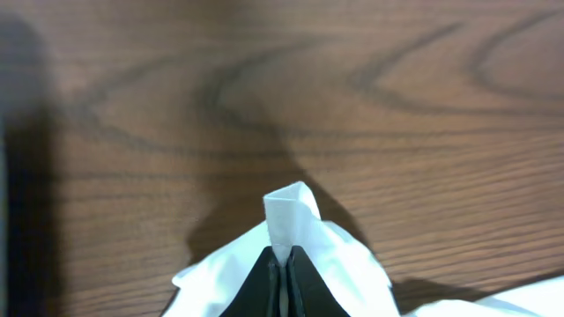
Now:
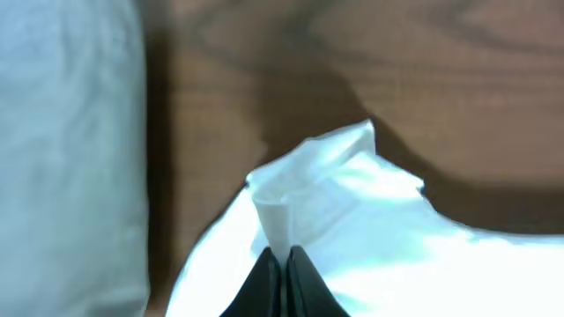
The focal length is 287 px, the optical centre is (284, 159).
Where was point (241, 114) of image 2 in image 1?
[149, 201]
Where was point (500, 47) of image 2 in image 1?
[413, 109]
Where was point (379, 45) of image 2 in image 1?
[298, 114]
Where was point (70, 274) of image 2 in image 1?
out of view
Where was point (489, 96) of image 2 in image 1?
[411, 158]
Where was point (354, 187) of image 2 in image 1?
hidden
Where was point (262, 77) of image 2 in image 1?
[171, 158]
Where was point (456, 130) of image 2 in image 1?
[385, 196]
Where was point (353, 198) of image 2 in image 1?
hidden
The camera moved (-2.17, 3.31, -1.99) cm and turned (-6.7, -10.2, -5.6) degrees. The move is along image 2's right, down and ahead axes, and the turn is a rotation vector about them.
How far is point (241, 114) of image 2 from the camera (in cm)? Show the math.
In image 1: (149, 201)
Lens distortion: small
Without the rotation = (149, 201) rotated by (6.7, 10.2, 5.6) degrees = (206, 156)
Parallax in y = 156 - 114 = 42 px
Pixels from centre = 156 - 159 = -3 px
Depth = (focal length * move down - pixels from centre * move ahead) / parallax = (287 * 3.31 - (-3) * (-1.99)) / 42 = (949.97 - 5.97) / 42 = 944 / 42 = 22.5 cm
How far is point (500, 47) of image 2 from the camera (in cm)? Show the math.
In image 1: (413, 109)
Lens distortion: small
Without the rotation = (413, 109) rotated by (6.7, 10.2, 5.6) degrees = (492, 84)
Parallax in y = 84 - 47 = 37 px
Pixels from centre = 84 - 159 = -75 px
Depth = (focal length * move down - pixels from centre * move ahead) / parallax = (287 * 3.31 - (-75) * (-1.99)) / 37 = (949.97 - 149.25) / 37 = 800.72 / 37 = 21.6 cm
